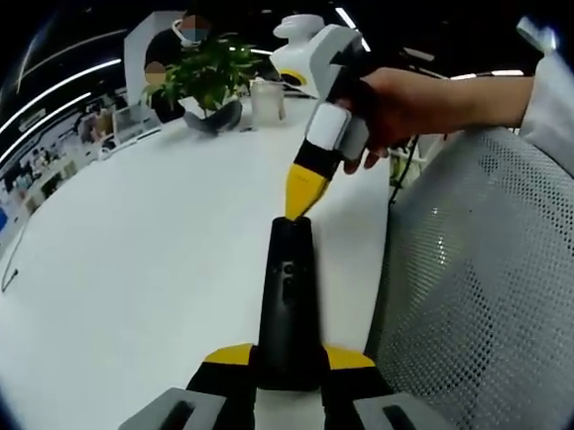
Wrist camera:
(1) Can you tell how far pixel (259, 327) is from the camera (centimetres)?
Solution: The camera is 12 centimetres from pixel (259, 327).
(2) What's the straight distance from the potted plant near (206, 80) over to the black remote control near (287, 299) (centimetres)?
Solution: It comes to 62 centimetres.
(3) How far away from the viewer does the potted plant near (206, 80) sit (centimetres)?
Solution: Somewhere near 48 centimetres.
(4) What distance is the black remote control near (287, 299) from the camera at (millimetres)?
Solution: Roughly 127 millimetres.
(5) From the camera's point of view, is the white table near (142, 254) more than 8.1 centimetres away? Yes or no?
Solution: Yes
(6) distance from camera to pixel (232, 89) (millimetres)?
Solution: It's 543 millimetres away.
